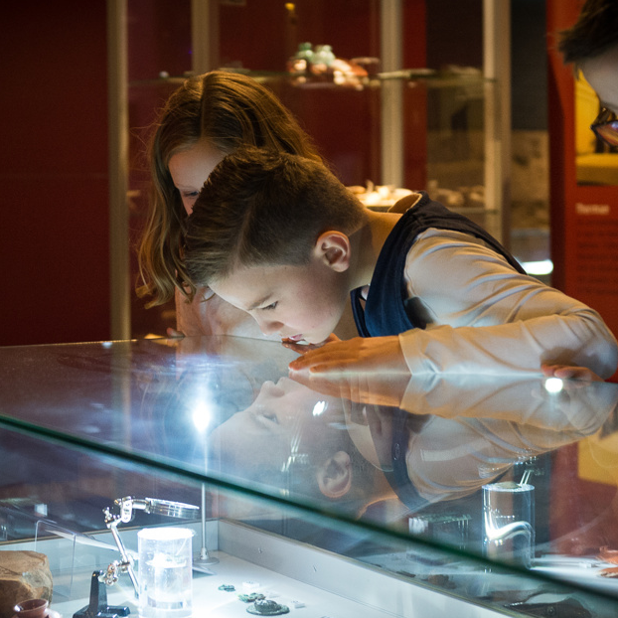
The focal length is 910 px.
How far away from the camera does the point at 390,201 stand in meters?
3.20

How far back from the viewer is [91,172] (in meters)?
3.89

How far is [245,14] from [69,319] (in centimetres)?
148

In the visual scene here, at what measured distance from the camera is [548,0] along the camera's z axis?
303 cm

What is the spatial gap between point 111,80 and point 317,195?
8.51 feet

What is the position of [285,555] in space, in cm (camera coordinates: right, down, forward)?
(-3, 33, 122)

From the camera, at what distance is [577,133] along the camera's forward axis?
2.99 metres

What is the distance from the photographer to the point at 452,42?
3.32m

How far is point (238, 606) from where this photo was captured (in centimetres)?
114

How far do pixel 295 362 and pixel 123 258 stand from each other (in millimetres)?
2662

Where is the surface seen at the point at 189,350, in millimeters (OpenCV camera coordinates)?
(-199, 69, 1513)

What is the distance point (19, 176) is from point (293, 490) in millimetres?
3487

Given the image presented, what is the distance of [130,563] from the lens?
123 centimetres

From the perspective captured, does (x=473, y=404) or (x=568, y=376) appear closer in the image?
(x=473, y=404)

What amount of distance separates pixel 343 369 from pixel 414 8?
252 centimetres

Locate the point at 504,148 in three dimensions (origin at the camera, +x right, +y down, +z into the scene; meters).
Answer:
(0.71, -0.58, 3.30)

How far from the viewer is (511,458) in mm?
696

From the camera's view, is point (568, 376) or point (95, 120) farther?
point (95, 120)

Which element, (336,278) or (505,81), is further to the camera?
(505,81)

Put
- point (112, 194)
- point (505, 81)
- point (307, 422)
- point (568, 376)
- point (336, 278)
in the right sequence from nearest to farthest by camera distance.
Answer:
point (307, 422)
point (568, 376)
point (336, 278)
point (505, 81)
point (112, 194)

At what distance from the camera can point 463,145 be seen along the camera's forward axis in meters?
3.34

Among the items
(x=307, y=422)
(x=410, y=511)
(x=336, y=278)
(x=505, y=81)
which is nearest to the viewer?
(x=410, y=511)

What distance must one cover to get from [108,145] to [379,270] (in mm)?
2684
